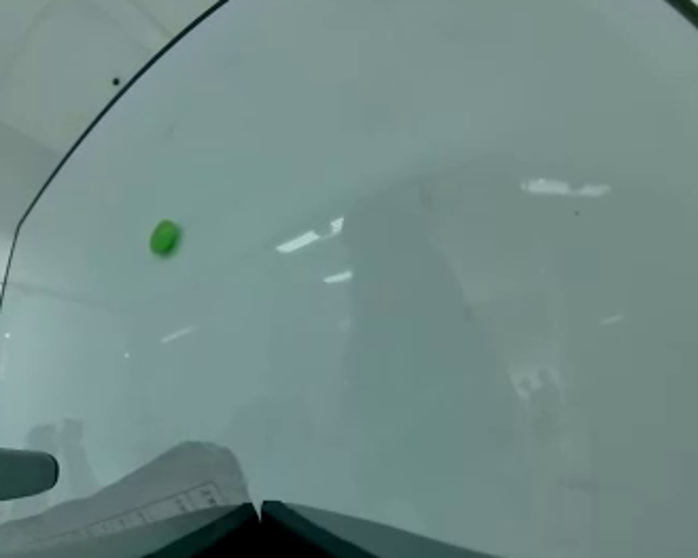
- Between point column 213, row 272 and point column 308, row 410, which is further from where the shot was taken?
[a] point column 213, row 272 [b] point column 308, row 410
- a
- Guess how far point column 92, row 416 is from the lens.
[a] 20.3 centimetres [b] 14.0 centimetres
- a
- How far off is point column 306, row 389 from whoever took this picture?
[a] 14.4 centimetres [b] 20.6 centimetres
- a
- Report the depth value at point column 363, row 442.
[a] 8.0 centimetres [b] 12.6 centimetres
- b
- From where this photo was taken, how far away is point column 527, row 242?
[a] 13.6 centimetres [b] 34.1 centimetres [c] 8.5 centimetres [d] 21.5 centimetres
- a
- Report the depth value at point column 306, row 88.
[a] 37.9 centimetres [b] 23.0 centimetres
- b
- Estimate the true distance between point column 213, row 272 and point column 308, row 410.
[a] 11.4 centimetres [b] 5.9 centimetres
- a
